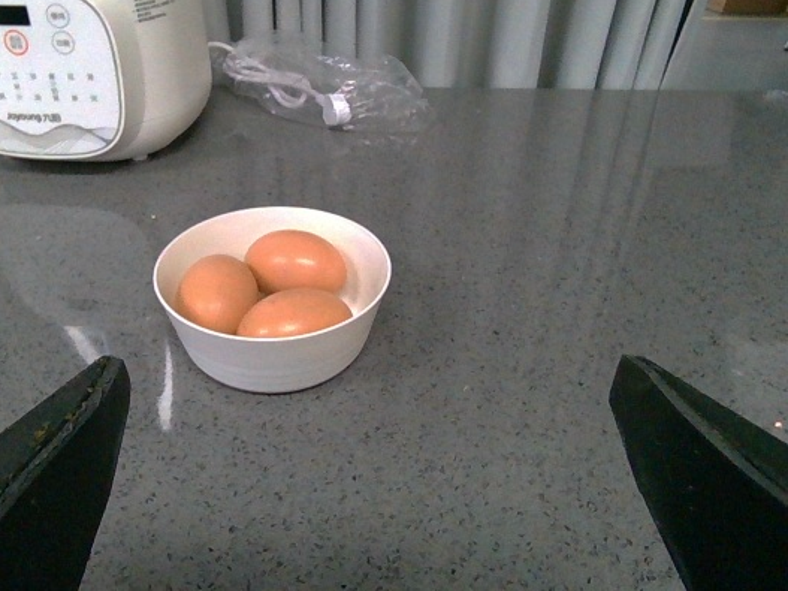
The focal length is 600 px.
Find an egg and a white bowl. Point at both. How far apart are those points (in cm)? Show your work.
Egg: pixel (290, 313), depth ≈ 27.4 cm
White bowl: pixel (290, 362), depth ≈ 26.5 cm
Gap across the image ≈ 2.1 cm
Depth gap = 27.4 − 26.5 = 0.9 cm
Total distance = √(gap across the image² + depth gap²) = √(2.1² + 0.9²) = 2.3 cm
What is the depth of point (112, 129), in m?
0.468
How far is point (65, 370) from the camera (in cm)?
30.3
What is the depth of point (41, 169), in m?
0.515
